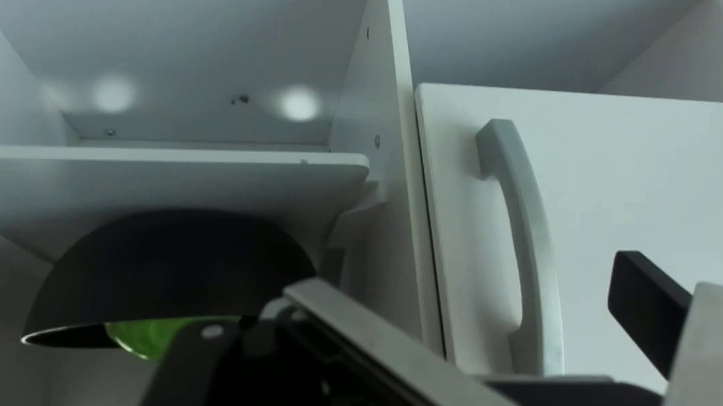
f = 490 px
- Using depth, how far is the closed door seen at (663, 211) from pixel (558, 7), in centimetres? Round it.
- The distance is about 18 cm.
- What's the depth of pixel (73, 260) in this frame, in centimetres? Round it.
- It's about 25 cm away.
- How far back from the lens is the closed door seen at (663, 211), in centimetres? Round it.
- 25 cm, roughly.
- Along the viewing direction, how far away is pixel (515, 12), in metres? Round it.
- 0.36 m or so.
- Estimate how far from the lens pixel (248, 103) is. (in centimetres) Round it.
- It's roughly 45 cm from the lens.
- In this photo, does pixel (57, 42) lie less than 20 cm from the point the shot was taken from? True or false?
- false
